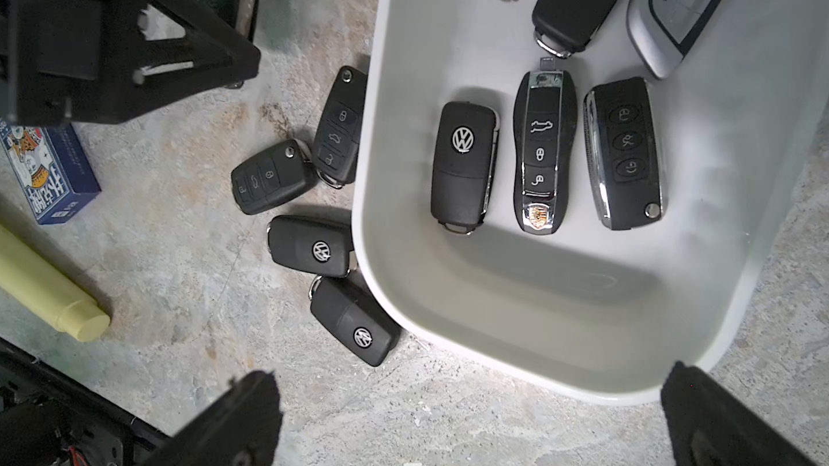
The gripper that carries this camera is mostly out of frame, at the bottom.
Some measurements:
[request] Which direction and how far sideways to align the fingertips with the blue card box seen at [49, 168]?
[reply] 13.2 in to the left or so.
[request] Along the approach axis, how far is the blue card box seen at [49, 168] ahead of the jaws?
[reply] Still 9.1 in.
